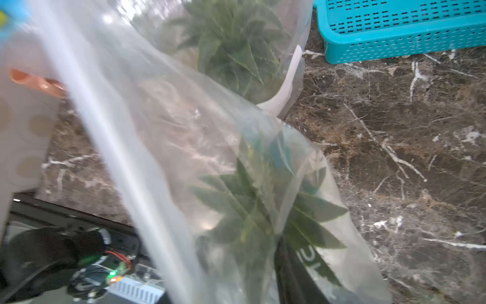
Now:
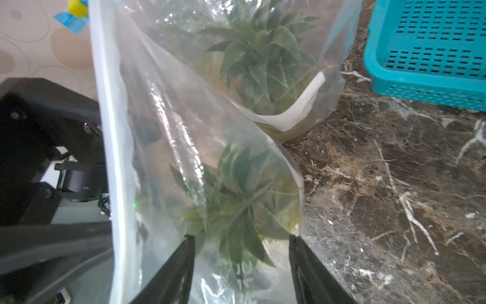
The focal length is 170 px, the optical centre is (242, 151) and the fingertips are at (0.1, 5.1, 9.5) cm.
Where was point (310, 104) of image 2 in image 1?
[292, 82]
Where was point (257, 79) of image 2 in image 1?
[245, 65]
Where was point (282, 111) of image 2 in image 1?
[274, 93]
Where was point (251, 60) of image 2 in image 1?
[226, 48]
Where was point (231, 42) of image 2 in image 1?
[201, 35]
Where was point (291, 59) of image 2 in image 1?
[274, 33]
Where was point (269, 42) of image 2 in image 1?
[248, 21]
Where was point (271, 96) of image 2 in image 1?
[263, 79]
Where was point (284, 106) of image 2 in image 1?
[275, 88]
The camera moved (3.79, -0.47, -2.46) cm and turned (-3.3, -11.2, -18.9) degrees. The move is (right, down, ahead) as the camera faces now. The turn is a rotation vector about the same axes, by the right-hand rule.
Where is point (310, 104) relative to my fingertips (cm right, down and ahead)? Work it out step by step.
In image 1: (292, 82)
Lens distortion: small
Corrected for the turn = (292, 82) rotated by (3.3, 11.2, 18.9) degrees = (357, 92)
Shift in x = 357 - 310 = 47 px
Pixels from centre = 357 - 242 = 115 px
Depth = (focal length * move right - pixels from centre * move ahead) / shift = (170 * 3.79 - 115 * (-2.46)) / 47 = (644.3 - (-282.9)) / 47 = 927.2 / 47 = 19.7 cm
Right of the camera ≈ 7.9 cm
Down from the camera ≈ -5.1 cm
Offset = (right, down, depth) - fingertips = (7.9, -5.1, 19.7) - (0.1, 5.1, 9.5) = (7.8, -10.2, 10.2) cm
Between the fingers? no
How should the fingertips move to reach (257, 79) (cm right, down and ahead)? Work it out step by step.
In image 1: (245, 65)
Lens distortion: small
Corrected for the turn = (245, 65) rotated by (3.3, 11.2, 18.9) degrees = (311, 60)
Shift in x = 311 - 257 = 54 px
Pixels from centre = 311 - 242 = 69 px
Depth = (focal length * move right - pixels from centre * move ahead) / shift = (170 * 3.79 - 69 * (-2.46)) / 54 = (644.3 - (-169.74)) / 54 = 814.04 / 54 = 15.1 cm
Right of the camera ≈ 1.4 cm
Down from the camera ≈ -5.9 cm
Offset = (right, down, depth) - fingertips = (1.4, -5.9, 15.1) - (0.1, 5.1, 9.5) = (1.3, -11.0, 5.6) cm
Between the fingers? no
